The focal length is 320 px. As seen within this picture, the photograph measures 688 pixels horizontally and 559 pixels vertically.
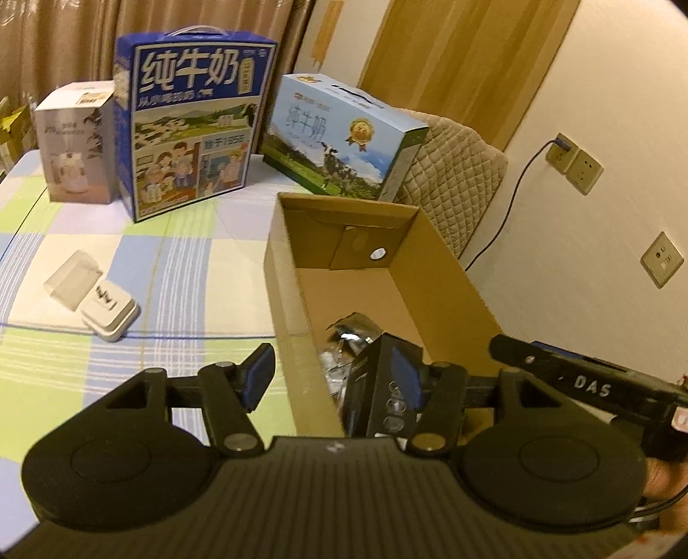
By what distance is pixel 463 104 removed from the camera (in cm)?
68.8

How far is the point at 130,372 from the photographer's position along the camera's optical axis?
0.290m

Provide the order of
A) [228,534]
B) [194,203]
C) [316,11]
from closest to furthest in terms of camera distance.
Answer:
[228,534] → [194,203] → [316,11]

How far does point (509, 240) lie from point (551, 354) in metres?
0.780

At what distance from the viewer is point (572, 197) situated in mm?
628

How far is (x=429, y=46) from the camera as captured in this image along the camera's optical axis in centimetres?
55.9

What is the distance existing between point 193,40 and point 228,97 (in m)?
0.116

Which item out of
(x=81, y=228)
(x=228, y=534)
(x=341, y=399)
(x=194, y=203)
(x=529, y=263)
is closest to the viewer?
(x=228, y=534)

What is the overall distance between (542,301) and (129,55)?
0.980 m

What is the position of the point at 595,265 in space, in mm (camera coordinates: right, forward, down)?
(615, 576, -17)

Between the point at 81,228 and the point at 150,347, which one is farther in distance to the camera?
the point at 81,228

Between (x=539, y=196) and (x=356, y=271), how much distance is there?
60.1 centimetres

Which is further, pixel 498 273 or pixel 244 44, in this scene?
pixel 498 273

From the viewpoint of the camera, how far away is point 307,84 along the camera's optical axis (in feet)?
1.695

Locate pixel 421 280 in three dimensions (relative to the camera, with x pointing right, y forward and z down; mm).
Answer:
(125, 456, 12)

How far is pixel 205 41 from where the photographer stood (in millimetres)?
311

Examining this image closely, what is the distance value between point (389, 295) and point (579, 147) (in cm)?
64.3

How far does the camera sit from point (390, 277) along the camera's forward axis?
52.5cm

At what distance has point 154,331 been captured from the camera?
1.100ft

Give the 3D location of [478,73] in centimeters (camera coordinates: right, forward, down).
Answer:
(35.2, 62.3, -49.1)

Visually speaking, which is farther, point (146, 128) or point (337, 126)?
point (337, 126)

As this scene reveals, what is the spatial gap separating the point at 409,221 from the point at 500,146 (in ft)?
1.949

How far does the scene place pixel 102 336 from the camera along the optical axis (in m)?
0.293
